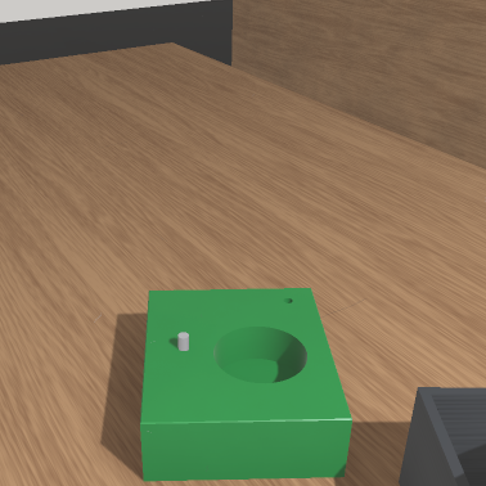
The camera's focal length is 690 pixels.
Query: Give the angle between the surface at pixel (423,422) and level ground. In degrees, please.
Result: 89
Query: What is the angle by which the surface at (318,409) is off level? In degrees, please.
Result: 0
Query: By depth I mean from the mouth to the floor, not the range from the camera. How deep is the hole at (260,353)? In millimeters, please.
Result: 22
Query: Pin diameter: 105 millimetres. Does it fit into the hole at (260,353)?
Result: no
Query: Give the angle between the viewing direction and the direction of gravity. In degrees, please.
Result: 62
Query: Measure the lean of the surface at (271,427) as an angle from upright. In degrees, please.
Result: 2
